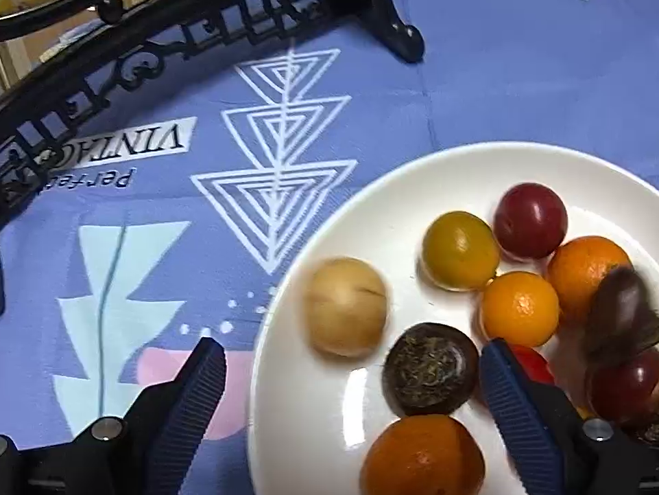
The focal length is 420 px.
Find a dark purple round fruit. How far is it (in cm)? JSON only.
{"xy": [530, 215], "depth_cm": 18.1}
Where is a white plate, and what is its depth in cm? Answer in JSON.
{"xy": [313, 426], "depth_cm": 16.6}
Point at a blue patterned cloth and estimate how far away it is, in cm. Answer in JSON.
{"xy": [164, 239], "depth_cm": 24.0}
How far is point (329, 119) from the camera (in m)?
0.278
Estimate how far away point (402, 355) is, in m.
0.167
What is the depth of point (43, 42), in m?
0.847
